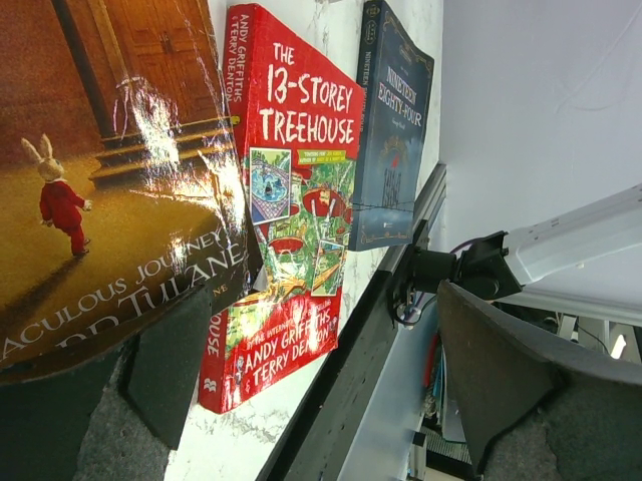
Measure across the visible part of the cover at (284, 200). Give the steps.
Physical size ≈ 19.5 cm
Edges: (271, 382), (296, 36)
Size in the image = √((296 − 271)² + (382 − 36)²) = 347 px
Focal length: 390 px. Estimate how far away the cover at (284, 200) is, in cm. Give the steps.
Depth = focal length × physical size / size in the image = 390 × 19.5 / 347 = 21.9 cm
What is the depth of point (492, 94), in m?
0.70
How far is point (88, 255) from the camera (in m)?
0.12
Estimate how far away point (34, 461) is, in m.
0.06
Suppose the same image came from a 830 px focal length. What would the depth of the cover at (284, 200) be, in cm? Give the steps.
Depth = focal length × physical size / size in the image = 830 × 19.5 / 347 = 46.6 cm
